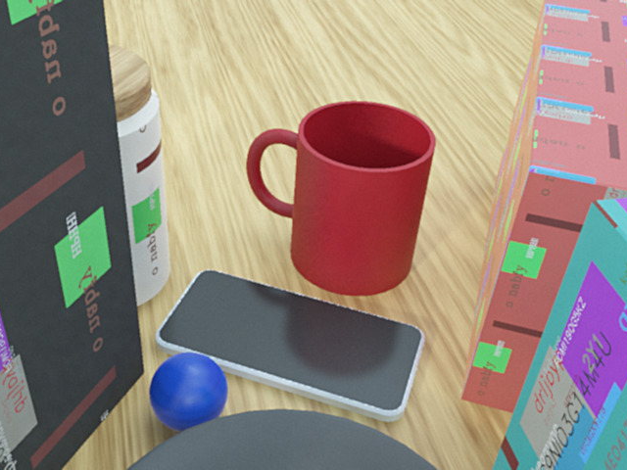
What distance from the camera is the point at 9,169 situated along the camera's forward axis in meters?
0.256

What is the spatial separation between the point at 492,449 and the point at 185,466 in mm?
157

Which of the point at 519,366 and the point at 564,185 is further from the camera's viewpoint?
the point at 519,366

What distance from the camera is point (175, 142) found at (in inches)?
23.45

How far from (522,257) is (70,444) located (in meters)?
0.232

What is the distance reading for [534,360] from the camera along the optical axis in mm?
278

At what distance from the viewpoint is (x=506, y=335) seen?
371 millimetres

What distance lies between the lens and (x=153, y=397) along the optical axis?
36.1 centimetres

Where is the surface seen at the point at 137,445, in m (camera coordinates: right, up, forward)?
(-0.089, -0.106, 0.370)

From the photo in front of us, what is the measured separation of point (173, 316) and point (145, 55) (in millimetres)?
372

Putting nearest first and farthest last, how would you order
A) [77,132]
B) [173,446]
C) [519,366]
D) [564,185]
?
[77,132], [564,185], [173,446], [519,366]

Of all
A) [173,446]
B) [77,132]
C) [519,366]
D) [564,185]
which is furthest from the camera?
[519,366]

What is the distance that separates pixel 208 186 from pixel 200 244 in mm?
68

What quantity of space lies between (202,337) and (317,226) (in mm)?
95

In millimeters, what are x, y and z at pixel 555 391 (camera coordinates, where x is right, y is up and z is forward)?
(86, -55, 265)

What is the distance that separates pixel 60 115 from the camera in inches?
10.73

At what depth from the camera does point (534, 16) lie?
858 millimetres

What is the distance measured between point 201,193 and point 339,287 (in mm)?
142

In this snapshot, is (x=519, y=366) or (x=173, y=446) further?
(x=519, y=366)

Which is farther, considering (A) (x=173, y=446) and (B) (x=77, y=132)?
(A) (x=173, y=446)

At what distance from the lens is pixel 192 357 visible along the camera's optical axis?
366 millimetres

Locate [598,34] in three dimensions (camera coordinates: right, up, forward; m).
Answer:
(0.164, 0.116, 0.434)

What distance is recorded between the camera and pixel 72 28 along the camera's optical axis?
26.4 cm
